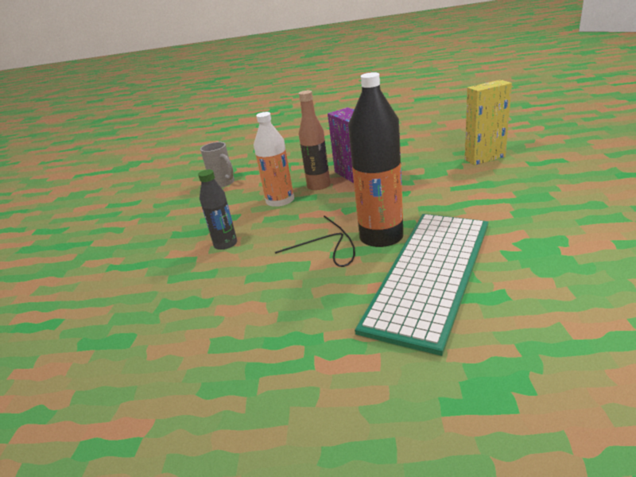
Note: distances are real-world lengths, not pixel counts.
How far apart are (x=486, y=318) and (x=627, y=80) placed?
131.5 cm

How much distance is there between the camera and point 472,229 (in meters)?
0.865

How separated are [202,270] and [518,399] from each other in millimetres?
593

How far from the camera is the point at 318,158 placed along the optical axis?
43.06 inches

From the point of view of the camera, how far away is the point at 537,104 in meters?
1.451

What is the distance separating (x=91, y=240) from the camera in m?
1.068

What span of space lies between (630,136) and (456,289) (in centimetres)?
79.2

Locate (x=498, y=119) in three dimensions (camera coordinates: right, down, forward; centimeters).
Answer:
(42.9, -28.2, 109.6)

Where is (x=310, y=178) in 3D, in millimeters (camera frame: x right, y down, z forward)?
(-18, -146, 1124)

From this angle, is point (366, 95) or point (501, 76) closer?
point (366, 95)

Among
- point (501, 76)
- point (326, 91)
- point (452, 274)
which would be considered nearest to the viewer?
point (452, 274)

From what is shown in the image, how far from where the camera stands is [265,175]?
1053 millimetres

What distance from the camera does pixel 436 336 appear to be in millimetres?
646

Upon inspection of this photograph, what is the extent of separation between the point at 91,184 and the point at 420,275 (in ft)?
3.504

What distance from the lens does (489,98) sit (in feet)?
3.481

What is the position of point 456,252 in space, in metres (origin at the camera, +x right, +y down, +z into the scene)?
(0.243, 0.024, 0.809)

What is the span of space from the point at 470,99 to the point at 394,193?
0.406 meters

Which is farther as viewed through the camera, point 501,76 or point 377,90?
point 501,76

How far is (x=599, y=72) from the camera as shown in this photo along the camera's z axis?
1646 millimetres

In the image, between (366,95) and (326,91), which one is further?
(326,91)

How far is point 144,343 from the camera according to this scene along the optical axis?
0.740 metres

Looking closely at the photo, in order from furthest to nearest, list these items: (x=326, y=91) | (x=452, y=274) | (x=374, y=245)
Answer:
1. (x=326, y=91)
2. (x=374, y=245)
3. (x=452, y=274)

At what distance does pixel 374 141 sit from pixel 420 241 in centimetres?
21.2
